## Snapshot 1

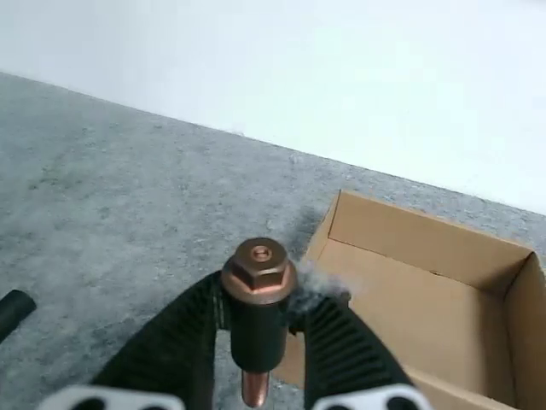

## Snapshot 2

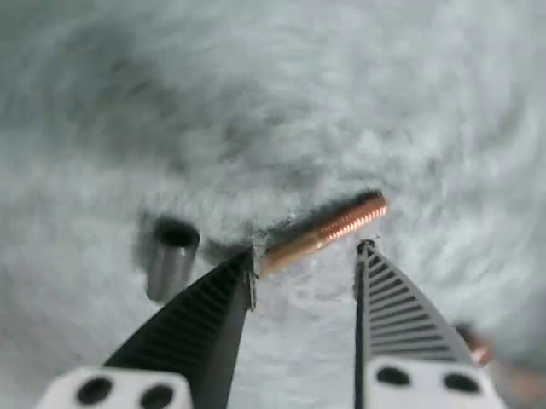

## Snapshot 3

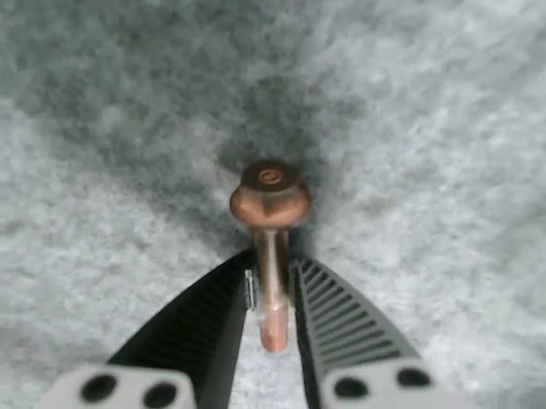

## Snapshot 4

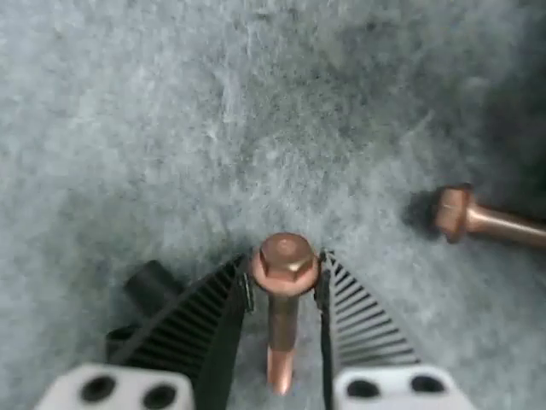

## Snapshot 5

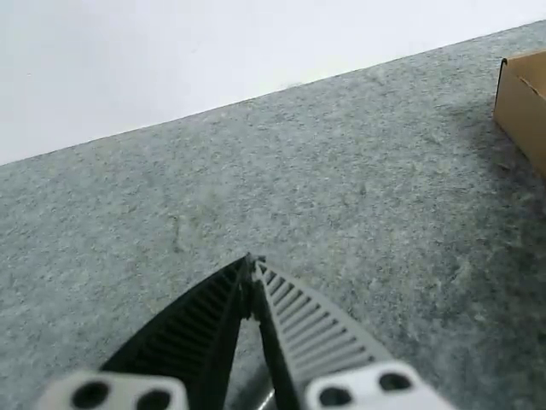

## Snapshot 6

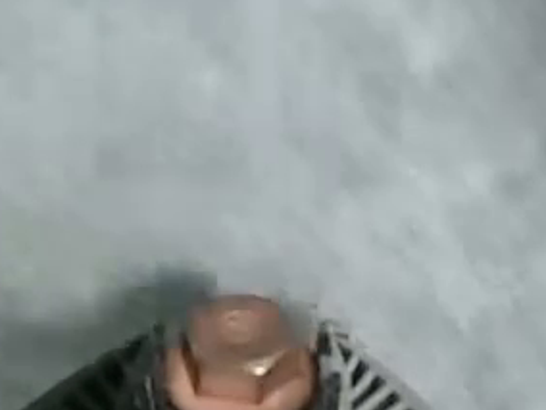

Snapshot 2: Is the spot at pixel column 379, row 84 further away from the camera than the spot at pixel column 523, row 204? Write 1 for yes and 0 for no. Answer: 0
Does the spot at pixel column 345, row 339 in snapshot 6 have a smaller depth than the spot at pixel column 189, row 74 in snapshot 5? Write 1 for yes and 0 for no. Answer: 1
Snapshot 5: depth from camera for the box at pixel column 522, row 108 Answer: 10.5 in.
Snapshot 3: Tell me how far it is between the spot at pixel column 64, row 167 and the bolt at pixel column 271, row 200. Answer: 3.0 in.
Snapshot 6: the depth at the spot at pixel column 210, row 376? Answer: 4.5 in.
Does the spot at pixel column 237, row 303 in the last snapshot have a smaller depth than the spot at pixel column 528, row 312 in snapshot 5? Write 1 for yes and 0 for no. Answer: 1
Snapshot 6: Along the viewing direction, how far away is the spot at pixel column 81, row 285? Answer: 5.5 in.
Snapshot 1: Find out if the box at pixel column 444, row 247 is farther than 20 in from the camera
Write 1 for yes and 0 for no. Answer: 0
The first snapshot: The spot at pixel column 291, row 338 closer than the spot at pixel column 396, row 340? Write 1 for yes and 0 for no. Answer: 1
